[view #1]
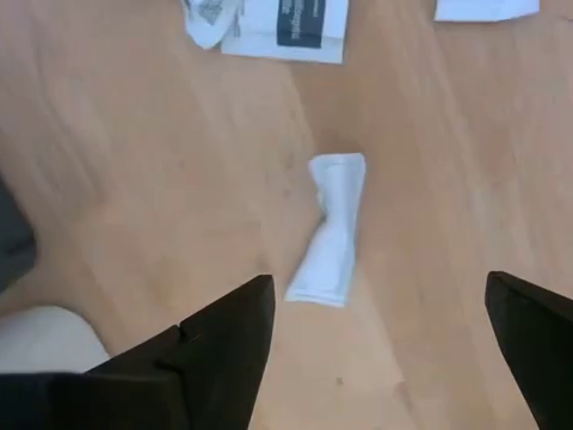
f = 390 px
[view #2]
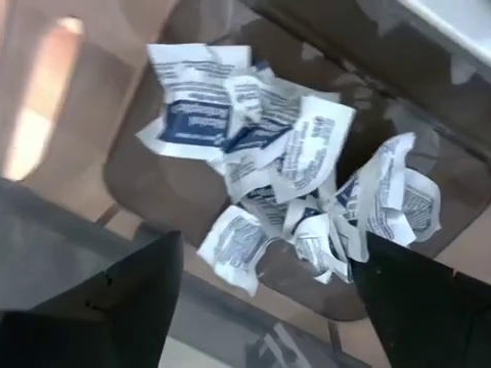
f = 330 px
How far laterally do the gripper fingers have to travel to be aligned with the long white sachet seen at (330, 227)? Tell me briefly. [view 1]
Best guess: 0.7 inches to the left.
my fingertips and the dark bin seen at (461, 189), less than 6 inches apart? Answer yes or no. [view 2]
Yes.
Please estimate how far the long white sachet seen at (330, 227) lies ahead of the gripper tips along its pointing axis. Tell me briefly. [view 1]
It's 3.6 inches.
